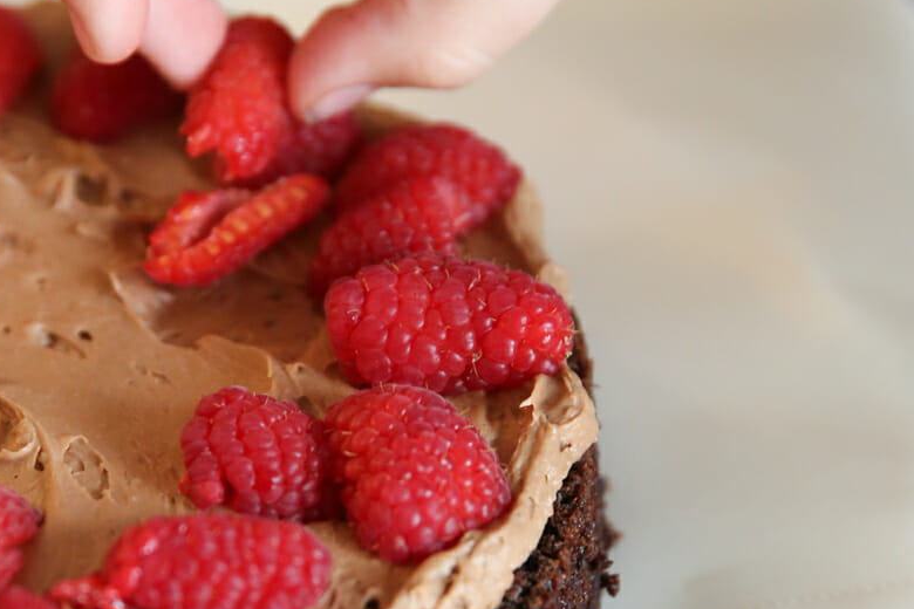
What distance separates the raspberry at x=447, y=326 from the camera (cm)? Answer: About 27.2 cm.
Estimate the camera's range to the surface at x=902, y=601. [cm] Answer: 29.0 cm, roughly.
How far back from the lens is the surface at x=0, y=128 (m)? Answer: It's 0.322 m away.
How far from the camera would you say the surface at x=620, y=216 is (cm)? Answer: Depth: 36.0 cm.
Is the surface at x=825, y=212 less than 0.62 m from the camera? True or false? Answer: true
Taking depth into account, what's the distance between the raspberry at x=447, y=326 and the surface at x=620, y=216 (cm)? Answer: It comes to 9.4 cm.
